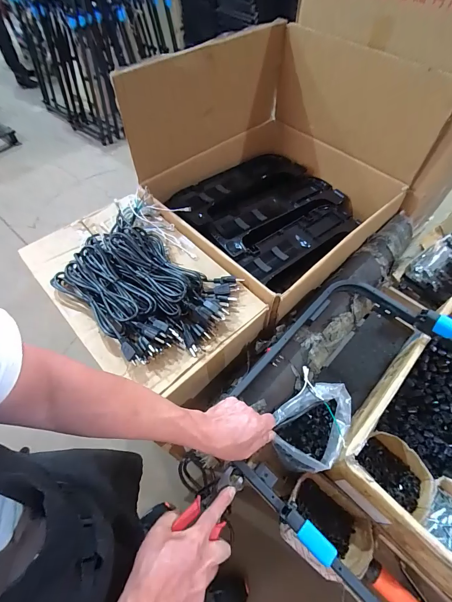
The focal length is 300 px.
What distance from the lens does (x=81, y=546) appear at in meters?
0.340

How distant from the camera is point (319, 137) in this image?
1054 millimetres

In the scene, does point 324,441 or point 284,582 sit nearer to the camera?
point 324,441

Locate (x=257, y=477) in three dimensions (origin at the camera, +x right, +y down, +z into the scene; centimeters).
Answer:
(5.3, 29.7, 49.9)

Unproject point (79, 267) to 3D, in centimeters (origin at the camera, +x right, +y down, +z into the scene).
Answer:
(-33.3, -7.6, 67.6)

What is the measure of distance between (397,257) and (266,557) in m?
1.146

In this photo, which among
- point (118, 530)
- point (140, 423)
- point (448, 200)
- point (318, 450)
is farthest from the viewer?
point (448, 200)

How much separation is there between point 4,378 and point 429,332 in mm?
761

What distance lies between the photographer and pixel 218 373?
68.1 centimetres

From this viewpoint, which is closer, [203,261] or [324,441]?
[324,441]

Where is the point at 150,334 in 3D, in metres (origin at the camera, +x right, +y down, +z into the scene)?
(-0.145, 0.065, 0.573)

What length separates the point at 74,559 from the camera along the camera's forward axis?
1.044 ft

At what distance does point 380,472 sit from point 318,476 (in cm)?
13.7

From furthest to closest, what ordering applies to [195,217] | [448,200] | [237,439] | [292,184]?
[448,200] > [292,184] > [195,217] > [237,439]

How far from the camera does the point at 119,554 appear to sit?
1.581 feet

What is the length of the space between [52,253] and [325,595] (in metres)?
1.399

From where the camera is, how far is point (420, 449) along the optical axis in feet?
2.281

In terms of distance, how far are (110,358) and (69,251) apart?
1.122 feet

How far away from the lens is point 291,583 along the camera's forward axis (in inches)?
41.31

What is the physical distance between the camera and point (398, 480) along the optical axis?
2.129ft

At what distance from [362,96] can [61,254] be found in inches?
38.05

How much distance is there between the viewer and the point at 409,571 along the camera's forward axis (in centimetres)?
61.2

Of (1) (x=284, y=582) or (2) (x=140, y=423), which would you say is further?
(1) (x=284, y=582)
